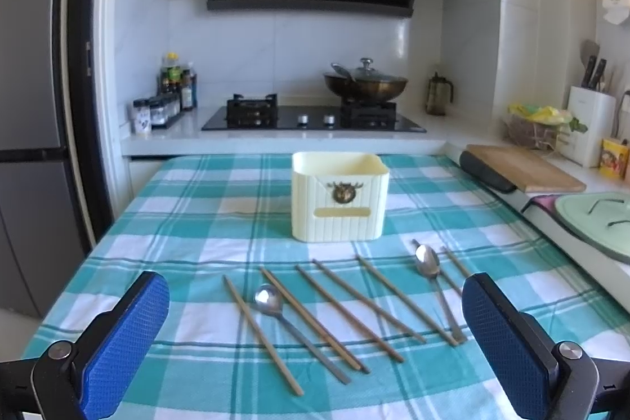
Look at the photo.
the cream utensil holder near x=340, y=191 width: 16 cm
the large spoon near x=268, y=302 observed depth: 42 cm
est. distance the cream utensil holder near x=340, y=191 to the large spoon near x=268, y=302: 22 cm
